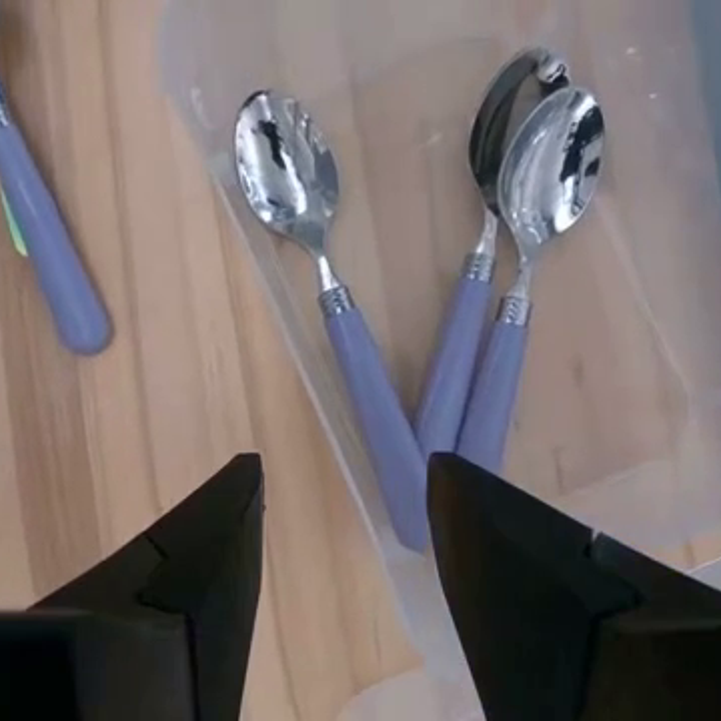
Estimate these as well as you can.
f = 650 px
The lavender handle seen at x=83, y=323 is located 16 centimetres from the end effector's fingertips.
